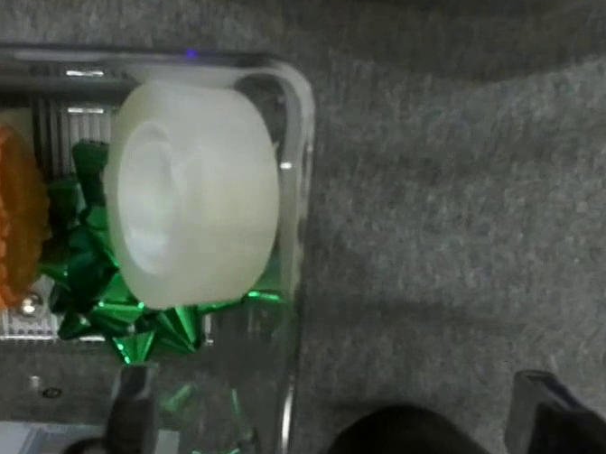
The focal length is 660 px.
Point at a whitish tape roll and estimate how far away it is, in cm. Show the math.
Position in the image: (190, 176)
Opposite edges: (180, 84), (204, 302)
Span in the image = √((204 - 180)² + (302 - 84)²) = 219 px
Physical span ≈ 4.9 cm
Distance = focal length × physical span / span in the image = 660 × 4.9 / 219 = 14.8 cm
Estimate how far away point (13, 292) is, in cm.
17.5
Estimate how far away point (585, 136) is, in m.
0.203
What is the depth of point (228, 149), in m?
0.138
